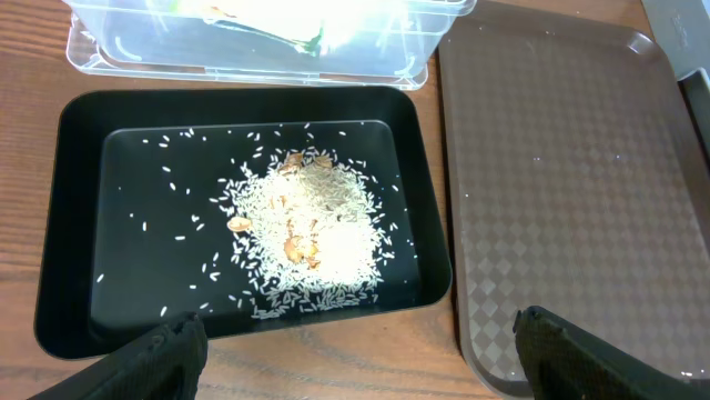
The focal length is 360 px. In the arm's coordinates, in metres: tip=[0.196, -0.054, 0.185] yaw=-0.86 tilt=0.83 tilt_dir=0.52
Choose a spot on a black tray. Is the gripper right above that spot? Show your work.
Black tray: at (112, 192)
Where the gripper would land: (303, 332)
Offset right in the image ~ -0.156 m
Offset up in the image ~ 0.100 m
Image right, in the arm's axes = (cos(yaw), sin(yaw)) = (cos(-0.86), sin(-0.86)) = (0.652, -0.758)
Image up, in the arm's axes = (-sin(yaw), cos(yaw)) = (0.758, 0.652)
Move = offset right * image right + offset up * image up = -0.156 * (0.652, -0.758) + 0.100 * (0.758, 0.652) = (-0.026, 0.183) m
Target = tip + move = (0.196, -0.054) + (-0.026, 0.183) = (0.170, 0.129) m
Length of the move = sqrt((-0.026)**2 + 0.183**2) = 0.185 m
Lined up (within 0.02 m)? 0.185 >= 0.02, so no
